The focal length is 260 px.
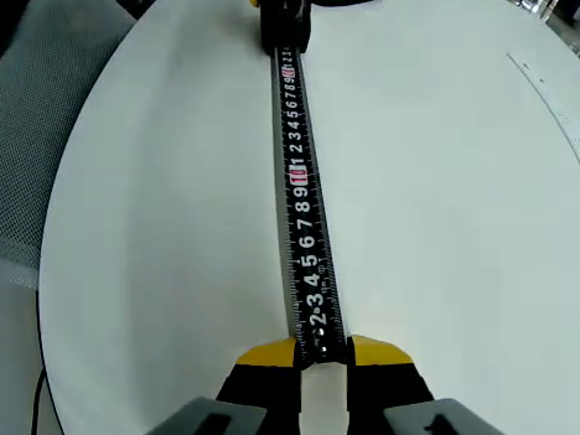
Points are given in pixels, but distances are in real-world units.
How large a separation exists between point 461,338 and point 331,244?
100 mm

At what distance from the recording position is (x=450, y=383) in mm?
110

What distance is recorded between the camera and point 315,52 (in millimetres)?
211

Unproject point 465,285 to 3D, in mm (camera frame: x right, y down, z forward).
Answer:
(107, 43, 131)

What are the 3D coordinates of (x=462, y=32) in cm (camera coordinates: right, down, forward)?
(23.5, -27.0, 24.2)

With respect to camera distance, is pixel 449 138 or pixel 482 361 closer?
pixel 482 361

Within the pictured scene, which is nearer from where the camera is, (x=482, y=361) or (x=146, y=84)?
(x=482, y=361)

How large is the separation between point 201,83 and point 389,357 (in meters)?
0.24

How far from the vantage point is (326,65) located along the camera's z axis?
20.3cm

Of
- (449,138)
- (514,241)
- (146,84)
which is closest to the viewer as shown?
(514,241)

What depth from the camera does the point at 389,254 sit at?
14.2 centimetres

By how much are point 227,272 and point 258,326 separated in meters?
0.04

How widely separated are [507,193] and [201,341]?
237 millimetres

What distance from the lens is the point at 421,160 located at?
0.16 meters

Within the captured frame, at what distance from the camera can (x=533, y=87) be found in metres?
0.20

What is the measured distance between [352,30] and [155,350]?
0.34 metres

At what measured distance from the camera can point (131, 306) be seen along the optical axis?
13.7cm

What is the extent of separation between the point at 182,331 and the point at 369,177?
0.485ft

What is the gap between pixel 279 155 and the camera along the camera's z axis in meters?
0.16

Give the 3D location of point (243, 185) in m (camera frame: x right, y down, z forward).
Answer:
(-0.029, -0.020, 0.162)

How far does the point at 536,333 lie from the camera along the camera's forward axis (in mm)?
111

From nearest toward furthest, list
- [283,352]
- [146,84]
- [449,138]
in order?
[283,352]
[449,138]
[146,84]

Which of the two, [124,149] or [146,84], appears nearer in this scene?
[124,149]
